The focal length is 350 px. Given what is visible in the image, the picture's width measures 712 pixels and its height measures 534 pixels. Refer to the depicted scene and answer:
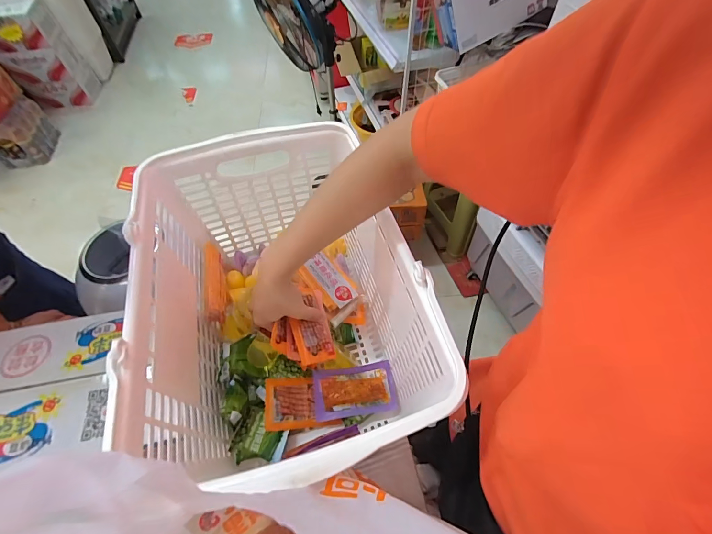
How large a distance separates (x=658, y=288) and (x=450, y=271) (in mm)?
1327

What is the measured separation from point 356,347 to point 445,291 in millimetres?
927

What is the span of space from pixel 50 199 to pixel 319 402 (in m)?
2.008

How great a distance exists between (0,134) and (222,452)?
2255 mm

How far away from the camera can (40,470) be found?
0.178 metres

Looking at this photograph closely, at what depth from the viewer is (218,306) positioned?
0.525m

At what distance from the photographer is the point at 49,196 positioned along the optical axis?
1.759m

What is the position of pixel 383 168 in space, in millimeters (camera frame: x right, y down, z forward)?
(26, -93, 333)

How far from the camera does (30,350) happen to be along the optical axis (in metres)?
0.460

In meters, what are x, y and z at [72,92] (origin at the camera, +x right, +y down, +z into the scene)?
(-1.748, -1.076, 2.158)

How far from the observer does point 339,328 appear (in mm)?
551

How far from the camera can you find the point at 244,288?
1.935 feet

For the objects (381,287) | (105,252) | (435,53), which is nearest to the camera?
(381,287)

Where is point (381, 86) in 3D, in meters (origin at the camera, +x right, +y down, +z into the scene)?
(0.109, -0.770, 1.499)

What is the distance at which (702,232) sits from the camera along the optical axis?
151mm

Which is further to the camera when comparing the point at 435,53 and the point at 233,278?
the point at 435,53

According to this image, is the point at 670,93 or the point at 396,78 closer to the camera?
the point at 670,93

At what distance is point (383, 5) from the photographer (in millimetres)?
1241

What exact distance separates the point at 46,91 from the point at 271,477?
283.4cm

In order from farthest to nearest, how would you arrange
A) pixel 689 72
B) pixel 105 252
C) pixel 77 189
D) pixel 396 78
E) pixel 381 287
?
pixel 77 189 > pixel 396 78 > pixel 105 252 > pixel 381 287 > pixel 689 72

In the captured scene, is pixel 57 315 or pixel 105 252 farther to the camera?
pixel 105 252

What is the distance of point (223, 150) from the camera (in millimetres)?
509

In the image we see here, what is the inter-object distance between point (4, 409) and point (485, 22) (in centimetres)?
125.5
